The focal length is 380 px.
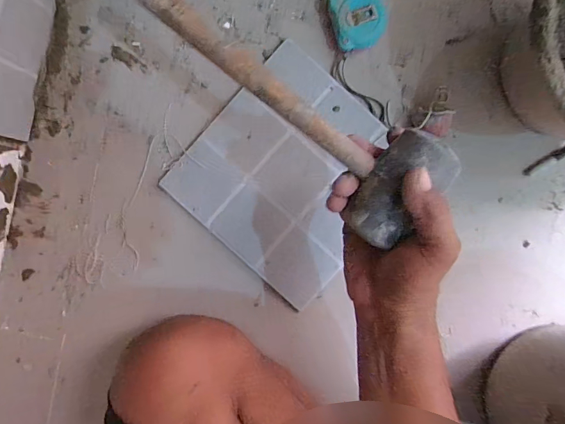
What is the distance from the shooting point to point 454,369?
0.518 m

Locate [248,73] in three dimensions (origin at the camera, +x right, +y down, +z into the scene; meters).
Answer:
(-0.027, -0.110, 0.299)

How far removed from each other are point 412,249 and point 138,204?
14.24 inches

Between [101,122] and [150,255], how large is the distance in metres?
0.187

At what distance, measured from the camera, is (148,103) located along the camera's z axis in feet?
1.617

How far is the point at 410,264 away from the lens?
281 mm

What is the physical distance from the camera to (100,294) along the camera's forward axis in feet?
1.657

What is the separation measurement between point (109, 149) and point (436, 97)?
1.409 ft

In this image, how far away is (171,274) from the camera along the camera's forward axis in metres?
0.506

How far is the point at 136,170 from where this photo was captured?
0.495 metres

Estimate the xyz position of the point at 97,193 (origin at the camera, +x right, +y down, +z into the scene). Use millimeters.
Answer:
(-244, -24, 497)

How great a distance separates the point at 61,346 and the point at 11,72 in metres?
0.350

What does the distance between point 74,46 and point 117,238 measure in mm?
257

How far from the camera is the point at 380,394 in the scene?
326 mm

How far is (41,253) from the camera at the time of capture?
19.81 inches

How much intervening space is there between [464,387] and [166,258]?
1.441ft

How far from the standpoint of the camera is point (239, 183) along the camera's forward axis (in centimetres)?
48.6

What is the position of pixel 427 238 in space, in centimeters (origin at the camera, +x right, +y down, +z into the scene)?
(10.4, 1.9, 26.9)
